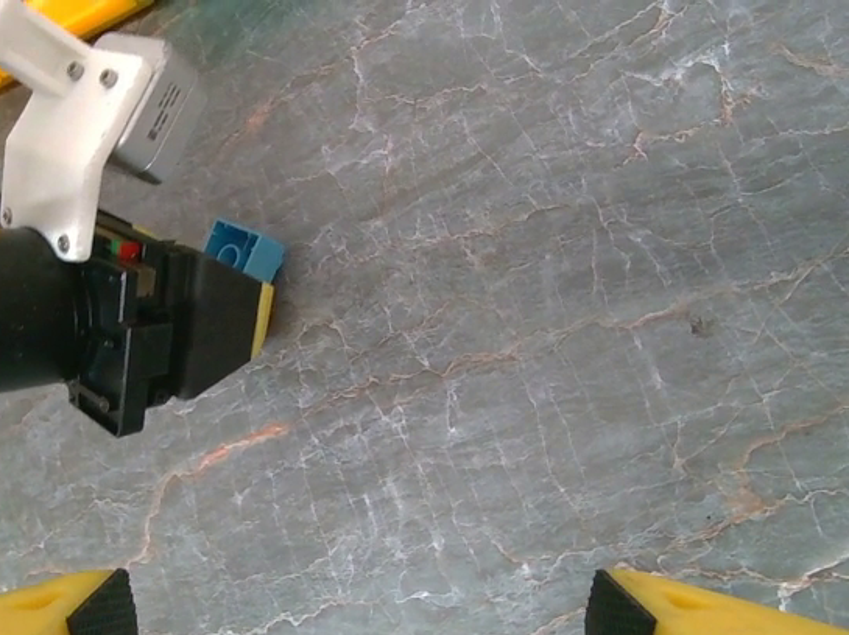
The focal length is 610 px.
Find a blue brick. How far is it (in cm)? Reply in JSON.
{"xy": [234, 245], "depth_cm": 28.6}
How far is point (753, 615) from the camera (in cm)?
7.4
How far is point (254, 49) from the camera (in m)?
0.335
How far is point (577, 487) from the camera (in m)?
0.226
